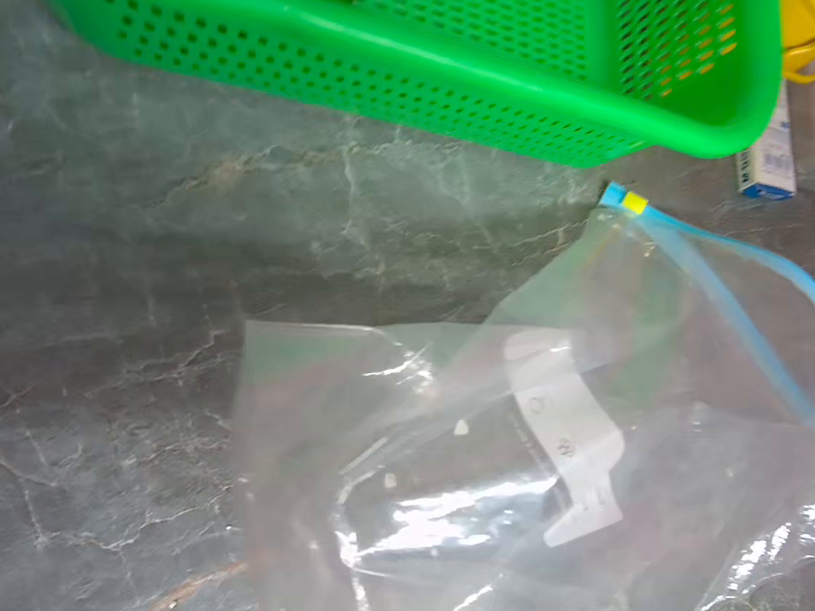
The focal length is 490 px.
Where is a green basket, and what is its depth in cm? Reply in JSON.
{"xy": [562, 51], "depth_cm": 32.2}
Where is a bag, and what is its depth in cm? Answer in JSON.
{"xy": [587, 459], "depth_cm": 30.6}
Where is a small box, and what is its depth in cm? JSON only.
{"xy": [762, 164], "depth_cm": 37.9}
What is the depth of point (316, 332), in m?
0.25
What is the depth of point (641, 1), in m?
0.31
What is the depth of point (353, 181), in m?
0.26
